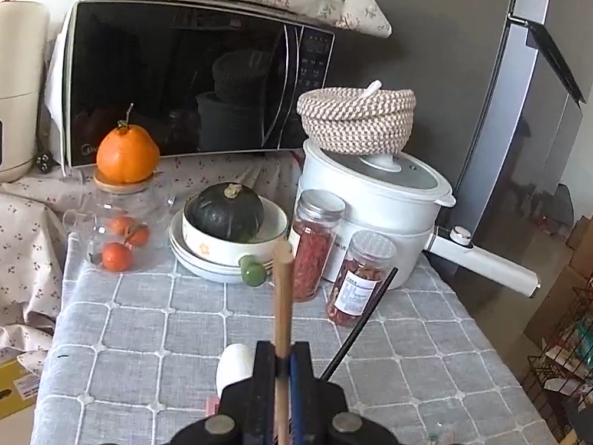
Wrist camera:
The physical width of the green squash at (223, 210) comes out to 103 millimeters.
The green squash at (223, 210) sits 471 millimeters from the camera.
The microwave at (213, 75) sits 499 millimeters from the camera.
